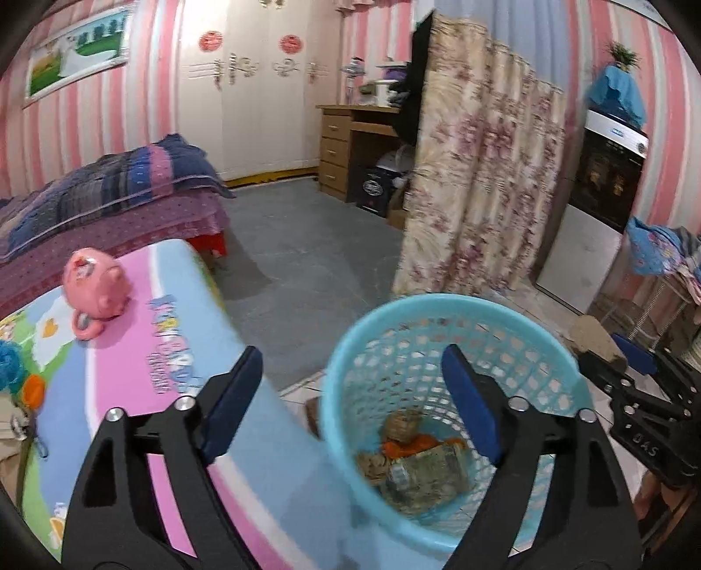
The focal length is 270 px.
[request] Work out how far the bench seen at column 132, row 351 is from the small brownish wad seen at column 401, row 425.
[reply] 34.0 cm
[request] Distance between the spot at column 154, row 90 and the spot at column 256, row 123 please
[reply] 123.7 cm
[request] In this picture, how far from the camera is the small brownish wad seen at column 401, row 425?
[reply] 33.0 cm
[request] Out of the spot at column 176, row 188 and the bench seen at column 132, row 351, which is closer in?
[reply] the bench seen at column 132, row 351
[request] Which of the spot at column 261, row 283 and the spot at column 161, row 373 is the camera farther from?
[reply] the spot at column 261, row 283
